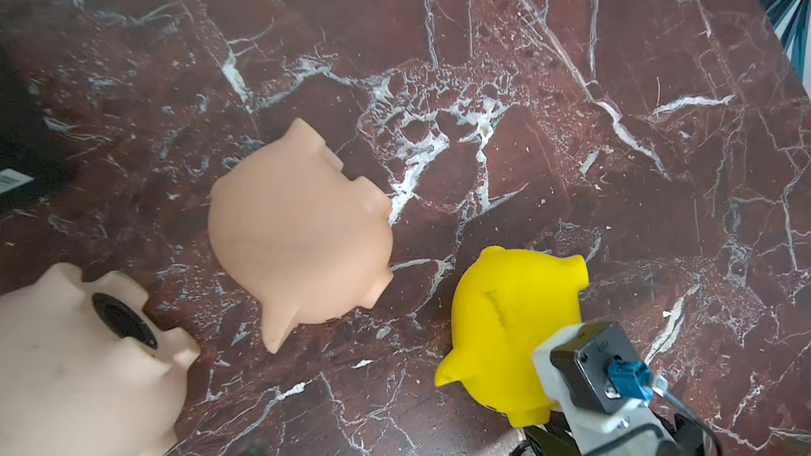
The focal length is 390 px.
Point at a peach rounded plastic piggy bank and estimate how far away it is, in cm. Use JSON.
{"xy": [298, 242], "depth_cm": 21.9}
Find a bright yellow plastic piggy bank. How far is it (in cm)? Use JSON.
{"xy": [506, 326], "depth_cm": 25.6}
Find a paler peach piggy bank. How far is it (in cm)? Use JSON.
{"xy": [43, 374], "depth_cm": 18.2}
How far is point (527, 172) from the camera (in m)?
0.38
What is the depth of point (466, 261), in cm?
34.7
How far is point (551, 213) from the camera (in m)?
0.38
